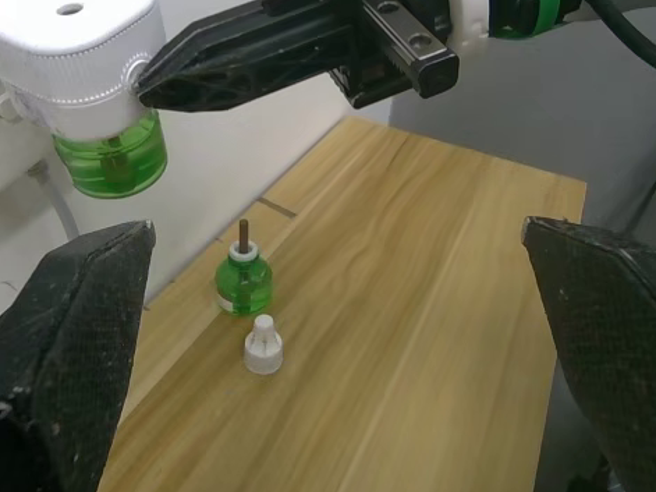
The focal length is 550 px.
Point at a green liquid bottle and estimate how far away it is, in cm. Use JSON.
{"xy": [113, 159], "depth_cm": 21.4}
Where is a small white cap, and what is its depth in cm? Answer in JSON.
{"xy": [261, 344], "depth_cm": 37.6}
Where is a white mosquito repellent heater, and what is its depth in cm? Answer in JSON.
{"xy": [73, 34], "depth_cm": 17.9}
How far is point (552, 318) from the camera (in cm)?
9.5
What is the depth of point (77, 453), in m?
0.07
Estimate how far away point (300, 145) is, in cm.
61.6
